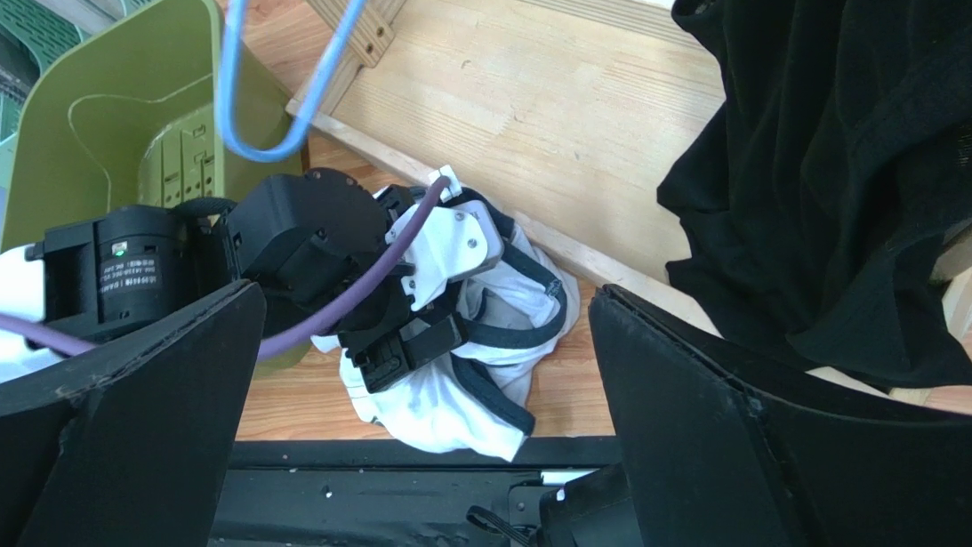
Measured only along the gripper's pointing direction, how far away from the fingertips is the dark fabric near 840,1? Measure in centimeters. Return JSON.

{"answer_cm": 10.1}

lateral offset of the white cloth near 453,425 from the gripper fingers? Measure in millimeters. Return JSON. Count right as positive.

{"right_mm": 20}

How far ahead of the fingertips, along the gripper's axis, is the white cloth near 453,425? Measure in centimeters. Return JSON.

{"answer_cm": 5.7}

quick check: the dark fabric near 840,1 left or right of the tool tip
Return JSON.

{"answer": "right"}

